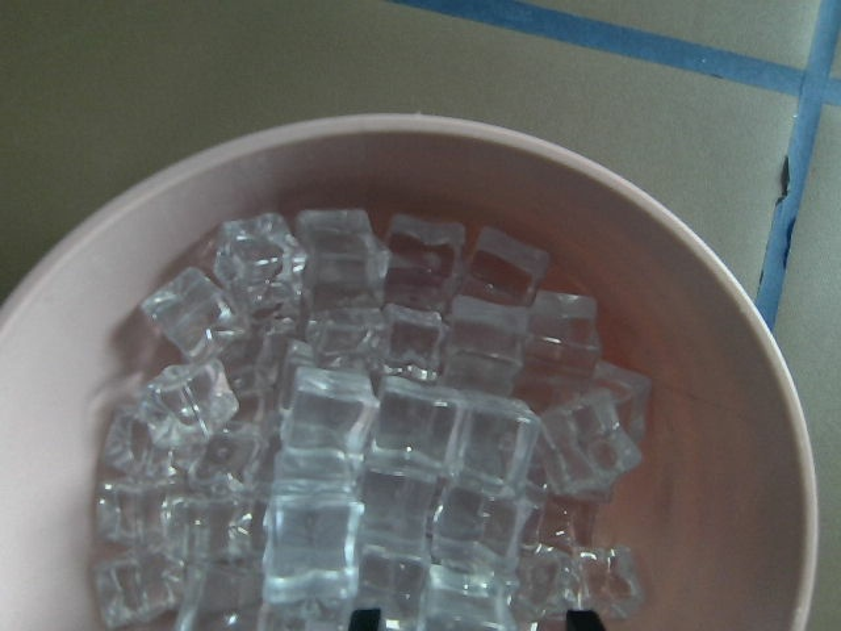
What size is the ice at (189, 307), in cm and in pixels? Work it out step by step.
Real size ≈ 2.3 cm
Opposite edges: (167, 283), (223, 346)
Size in the image = √((223 - 167)² + (346 - 283)²) = 84 px
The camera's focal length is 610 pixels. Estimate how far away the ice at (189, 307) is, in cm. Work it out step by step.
Depth = focal length × real size / size in the image = 610 × 2.3 / 84 = 16.7 cm
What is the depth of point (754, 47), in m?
0.233
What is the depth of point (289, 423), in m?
0.170
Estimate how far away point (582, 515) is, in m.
0.196
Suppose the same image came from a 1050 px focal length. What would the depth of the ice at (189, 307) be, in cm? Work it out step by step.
Depth = focal length × real size / size in the image = 1050 × 2.3 / 84 = 28.8 cm
